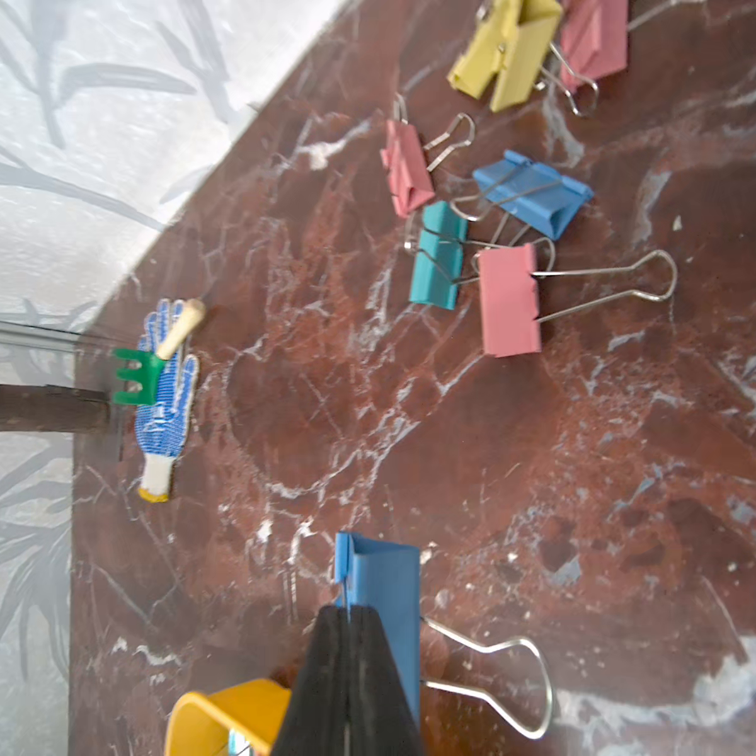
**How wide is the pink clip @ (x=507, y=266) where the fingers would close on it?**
The pink clip @ (x=507, y=266): about 2.7 cm.

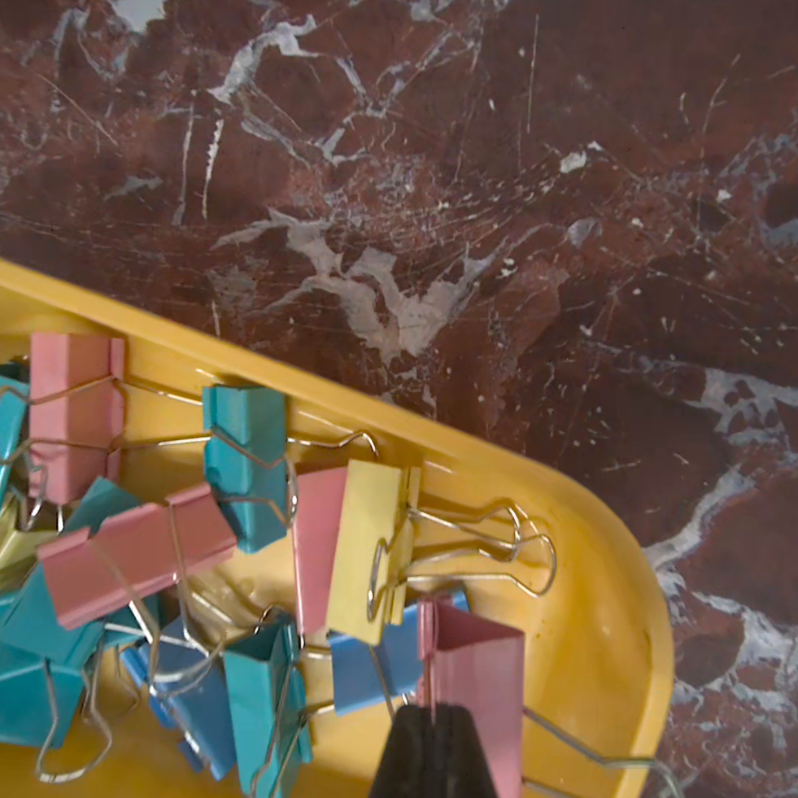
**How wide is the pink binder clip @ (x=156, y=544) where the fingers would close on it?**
The pink binder clip @ (x=156, y=544): about 2.8 cm.

